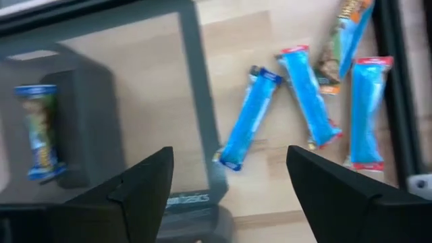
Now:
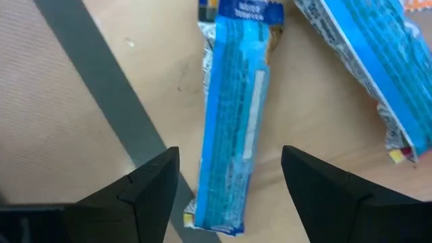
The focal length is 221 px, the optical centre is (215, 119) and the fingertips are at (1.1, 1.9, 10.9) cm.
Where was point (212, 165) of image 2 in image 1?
[239, 129]
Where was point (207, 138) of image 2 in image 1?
[241, 117]
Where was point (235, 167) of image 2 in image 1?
[247, 133]
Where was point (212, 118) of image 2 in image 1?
[245, 110]
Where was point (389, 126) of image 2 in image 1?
[310, 132]
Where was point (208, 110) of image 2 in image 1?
[245, 106]
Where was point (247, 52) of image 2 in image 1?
[265, 90]
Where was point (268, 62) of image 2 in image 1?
[272, 96]
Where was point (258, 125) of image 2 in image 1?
[261, 119]
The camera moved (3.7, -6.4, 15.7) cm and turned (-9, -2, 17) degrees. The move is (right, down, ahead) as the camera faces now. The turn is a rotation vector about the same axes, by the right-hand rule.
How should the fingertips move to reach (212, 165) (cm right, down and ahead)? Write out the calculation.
Same point in image 1: (239, 129)
Lens distortion: small
Without the rotation = (239, 129) rotated by (9, 2, -17) degrees = (244, 86)
Parallax in y = 86 - 165 = -79 px
Pixels from centre = 86 - 119 = -33 px
Depth = (focal length * move down - pixels from centre * move ahead) / parallax = (221 * (-6.4) - (-33) * 15.7) / (-79) = (-1414.4 - (-518.1)) / (-79) = -896.3 / (-79) = 11.3 cm
Right of the camera = (x - centre x) * depth / focal length = (212 - 215) * 11.3 / 221 = -0.2 cm
Down from the camera = (y - centre y) * depth / focal length = (165 - 119) * 11.3 / 221 = 2.4 cm
From the fingertips = (right, down, depth) - fingertips = (-0.2, 2.4, 11.3) - (1.1, 1.9, 10.9) = (-1.3, 0.5, 0.4) cm
Between the fingers? yes
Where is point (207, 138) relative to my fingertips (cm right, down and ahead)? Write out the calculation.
Same point in image 1: (241, 117)
Lens distortion: small
Without the rotation = (241, 117) rotated by (9, 2, -17) degrees = (242, 73)
Parallax in y = 73 - 138 = -65 px
Pixels from centre = 73 - 119 = -46 px
Depth = (focal length * move down - pixels from centre * move ahead) / parallax = (221 * (-6.4) - (-46) * 15.7) / (-65) = (-1414.4 - (-722.2)) / (-65) = -692.2 / (-65) = 10.6 cm
Right of the camera = (x - centre x) * depth / focal length = (207 - 215) * 10.6 / 221 = -0.4 cm
Down from the camera = (y - centre y) * depth / focal length = (138 - 119) * 10.6 / 221 = 0.9 cm
From the fingertips = (right, down, depth) - fingertips = (-0.4, 0.9, 10.6) - (1.1, 1.9, 10.9) = (-1.5, -1.0, -0.3) cm
Between the fingers? yes
